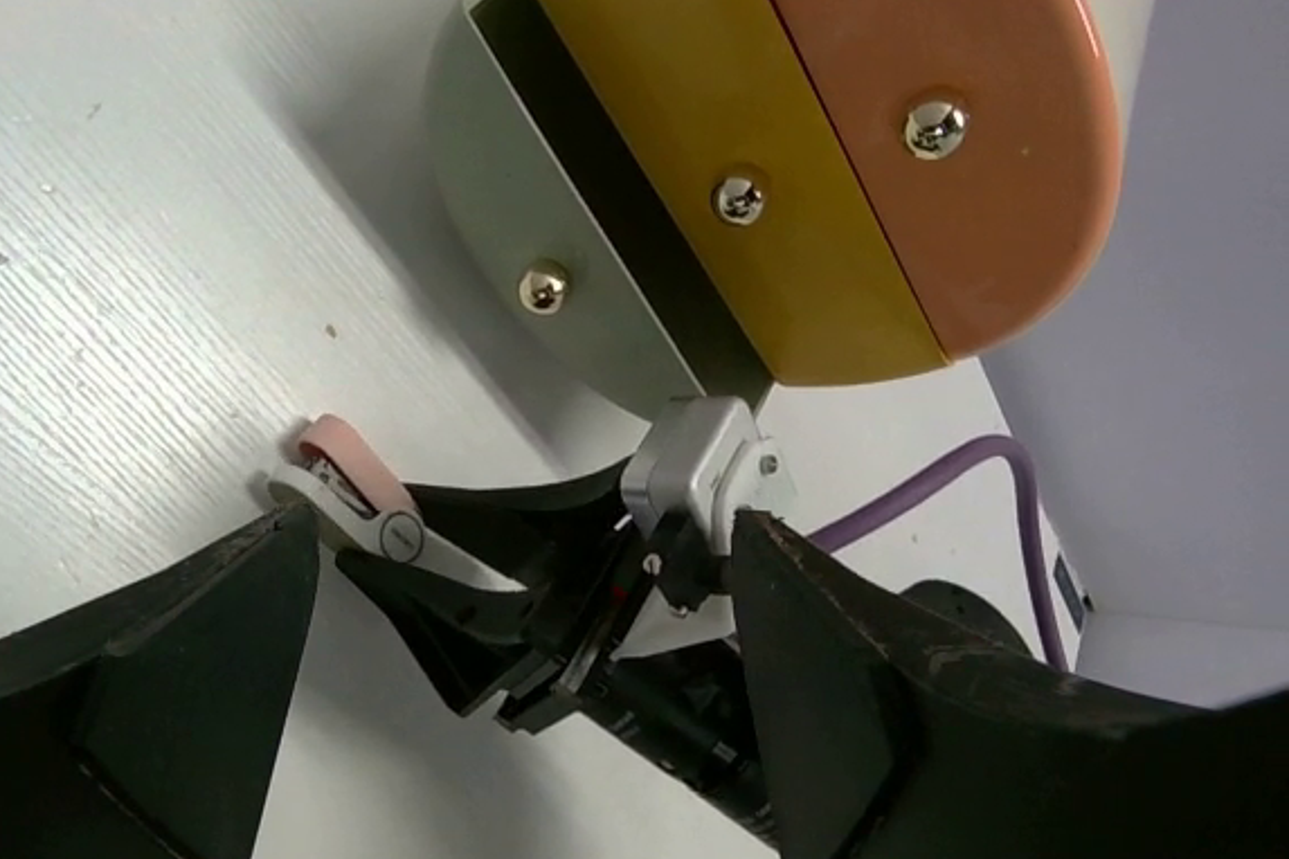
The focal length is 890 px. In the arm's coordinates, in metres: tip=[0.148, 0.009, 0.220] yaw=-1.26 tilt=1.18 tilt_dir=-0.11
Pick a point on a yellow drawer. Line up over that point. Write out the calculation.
Yellow drawer: at (716, 172)
Going straight down, the gripper lands at: (98, 530)
Offset right in the picture ≈ 0.169 m
Offset up in the picture ≈ 0.136 m
Picture right, in the arm's axes = (cos(yaw), sin(yaw)) = (cos(-1.26), sin(-1.26)) = (0.306, -0.952)
Picture up, in the arm's axes = (-sin(yaw), cos(yaw)) = (0.952, 0.306)
Move = offset right × picture right + offset up × picture up = 0.169 × (0.306, -0.952) + 0.136 × (0.952, 0.306) = (0.181, -0.119) m
Goal = tip + move = (0.148, 0.009) + (0.181, -0.119) = (0.329, -0.110) m
Length of the move = √(0.181² + (-0.119)²) = 0.217 m
Lined up before the move (within 0.02 m)? 0.217 ≥ 0.02, so no
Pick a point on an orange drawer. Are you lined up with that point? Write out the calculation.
Orange drawer: at (930, 106)
Going straight down, the gripper lands at: (98, 530)
Offset right in the picture ≈ 0.169 m
Offset up in the picture ≈ 0.133 m
Picture right, in the arm's axes = (cos(yaw), sin(yaw)) = (cos(-1.26), sin(-1.26)) = (0.306, -0.952)
Picture up, in the arm's axes = (-sin(yaw), cos(yaw)) = (0.952, 0.306)
Move = offset right × picture right + offset up × picture up = 0.169 × (0.306, -0.952) + 0.133 × (0.952, 0.306) = (0.178, -0.120) m
Goal = tip + move = (0.148, 0.009) + (0.178, -0.120) = (0.326, -0.111) m
Length of the move = √(0.178² + (-0.120)²) = 0.215 m
Lined up (within 0.02 m)? 0.215 ≥ 0.02, so no
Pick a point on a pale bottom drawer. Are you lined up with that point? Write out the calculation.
Pale bottom drawer: at (525, 219)
Going straight down, the gripper lands at: (98, 530)
Offset right in the picture ≈ 0.130 m
Offset up in the picture ≈ 0.123 m
Picture right, in the arm's axes = (cos(yaw), sin(yaw)) = (cos(-1.26), sin(-1.26)) = (0.306, -0.952)
Picture up, in the arm's axes = (-sin(yaw), cos(yaw)) = (0.952, 0.306)
Move = offset right × picture right + offset up × picture up = 0.130 × (0.306, -0.952) + 0.123 × (0.952, 0.306) = (0.157, -0.086) m
Goal = tip + move = (0.148, 0.009) + (0.157, -0.086) = (0.305, -0.077) m
Length of the move = √(0.157² + (-0.086)²) = 0.179 m
Lined up (within 0.02 m)? 0.179 ≥ 0.02, so no
